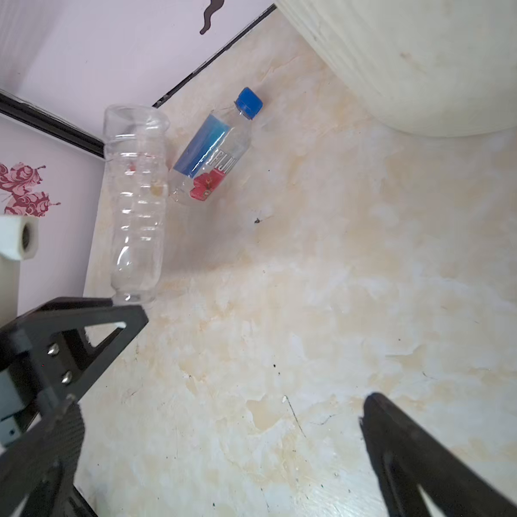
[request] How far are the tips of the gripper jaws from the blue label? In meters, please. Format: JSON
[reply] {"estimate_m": 0.357}
